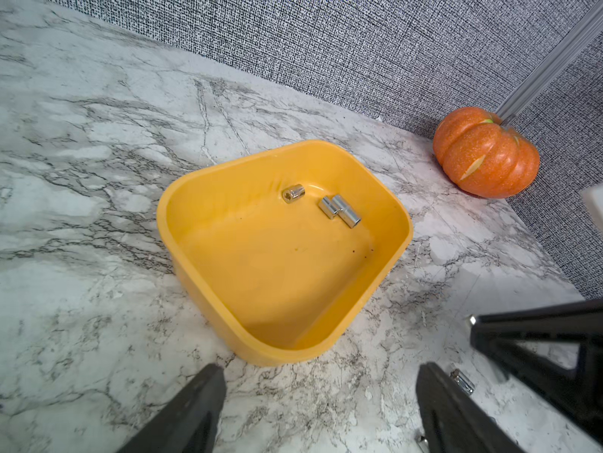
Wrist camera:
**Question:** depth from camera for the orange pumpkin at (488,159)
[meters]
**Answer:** Approximately 0.48 meters

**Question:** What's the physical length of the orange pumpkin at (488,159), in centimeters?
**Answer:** Approximately 21 centimeters

